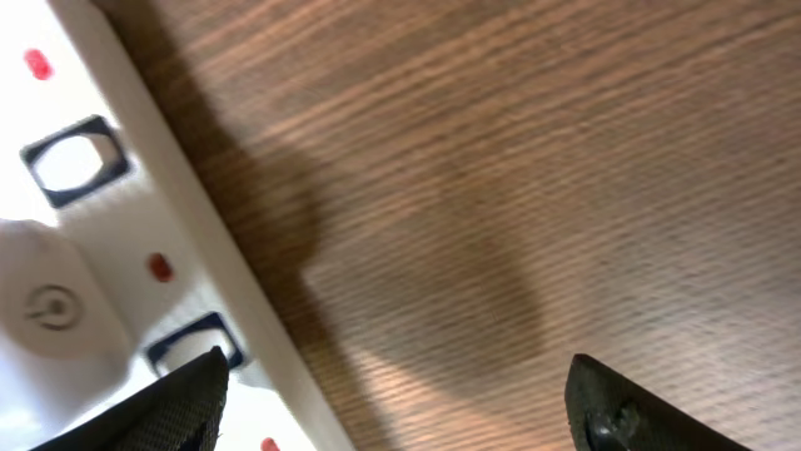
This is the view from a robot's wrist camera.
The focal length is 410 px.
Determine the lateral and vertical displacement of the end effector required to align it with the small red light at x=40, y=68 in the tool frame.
left by 0.083 metres, up by 0.065 metres
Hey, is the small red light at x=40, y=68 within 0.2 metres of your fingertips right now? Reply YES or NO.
YES
